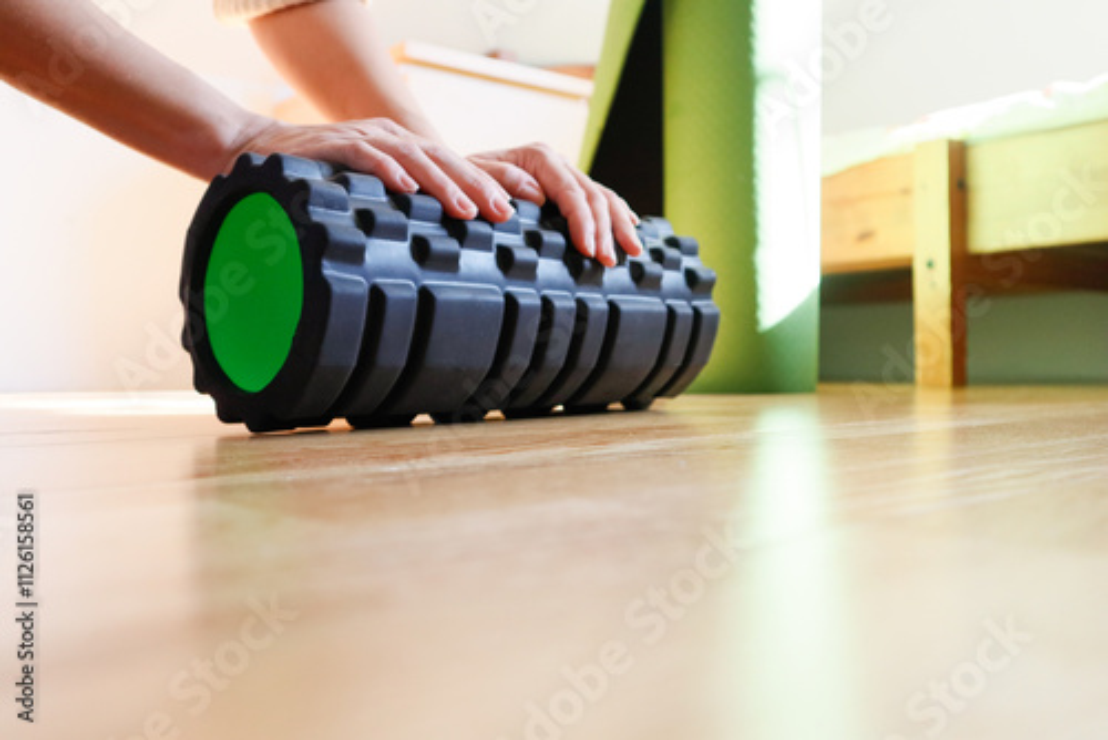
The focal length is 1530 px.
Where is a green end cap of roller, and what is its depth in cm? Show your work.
Location: (253, 291)
Edge pixels: (247, 391), (260, 193)
Size in the image = sqrt((260 - 247)^2 + (391 - 193)^2) = 198 px
Actual size: about 10.7 cm
Depth = focal length * actual size / size in the image = 1530 * 10.7 / 198 = 82.7 cm
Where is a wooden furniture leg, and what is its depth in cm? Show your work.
Location: (940, 264)
Edge pixels: (940, 142), (940, 386)
Size in the image = 386 - 142 = 244 px
Actual size: about 26.3 cm
Depth = focal length * actual size / size in the image = 1530 * 26.3 / 244 = 164.9 cm
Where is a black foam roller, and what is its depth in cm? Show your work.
Location: (424, 306)
Edge pixels: (180, 289), (712, 333)
Size in the image = sqrt((712 - 180)^2 + (333 - 289)^2) = 534 px
Actual size: about 29.2 cm
Depth = focal length * actual size / size in the image = 1530 * 29.2 / 534 = 83.7 cm
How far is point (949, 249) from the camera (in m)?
1.642
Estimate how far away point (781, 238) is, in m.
1.439
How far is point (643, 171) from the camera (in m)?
1.608
